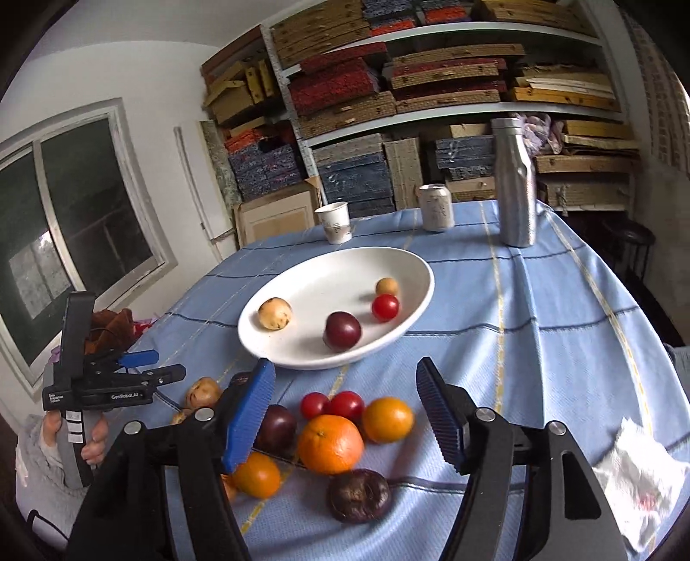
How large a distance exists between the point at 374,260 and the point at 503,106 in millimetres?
1184

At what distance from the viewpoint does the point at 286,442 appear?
0.189 meters

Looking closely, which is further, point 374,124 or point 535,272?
point 374,124

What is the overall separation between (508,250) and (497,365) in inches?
9.71

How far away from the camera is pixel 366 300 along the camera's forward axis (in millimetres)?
352

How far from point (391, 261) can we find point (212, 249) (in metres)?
1.507

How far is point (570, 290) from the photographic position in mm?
243

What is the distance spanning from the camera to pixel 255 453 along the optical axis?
0.169m

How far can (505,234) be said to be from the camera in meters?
0.382

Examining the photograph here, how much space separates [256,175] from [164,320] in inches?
54.79

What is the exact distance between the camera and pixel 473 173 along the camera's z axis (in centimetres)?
111.1

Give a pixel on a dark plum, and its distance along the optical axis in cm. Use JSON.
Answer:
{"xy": [278, 427], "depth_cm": 18.7}

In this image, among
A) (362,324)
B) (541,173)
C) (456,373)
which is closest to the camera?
(456,373)

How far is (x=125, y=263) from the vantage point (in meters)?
1.104

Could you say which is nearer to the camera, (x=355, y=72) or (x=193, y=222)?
(x=355, y=72)

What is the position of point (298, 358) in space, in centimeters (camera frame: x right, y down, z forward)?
(-5.2, 6.9, 28.1)

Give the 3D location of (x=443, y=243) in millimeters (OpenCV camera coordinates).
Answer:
(175, -93, 454)

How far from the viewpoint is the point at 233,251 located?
5.580 feet
